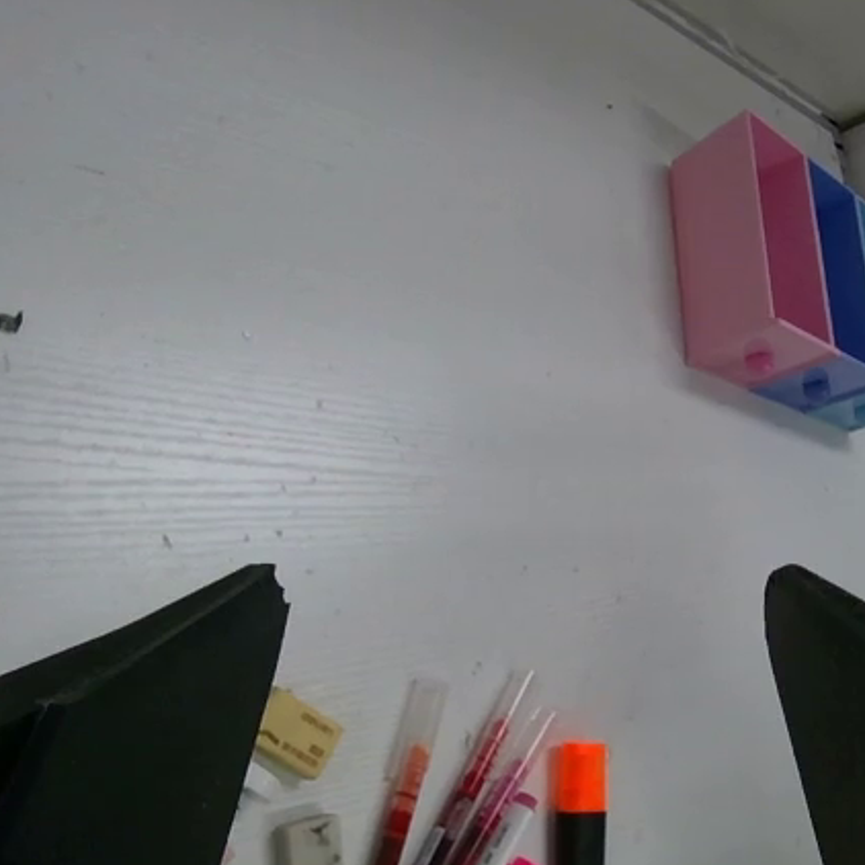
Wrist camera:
**Question:** How far from the camera would you say the beige eraser at <298, 736> is? No need to be exact. Tell me briefly.
**Answer:** Its depth is about 30 cm.

**Question:** How long is the pink block please? No need to be exact. Tell me briefly.
**Answer:** Somewhere around 18 cm.

**Question:** Does a 22 cm opening suffice to grasp the pink block across its width?
**Answer:** Yes.

**Question:** hey which is further back, the pink block or the orange cap
Tell me briefly.
**Answer:** I think the pink block.

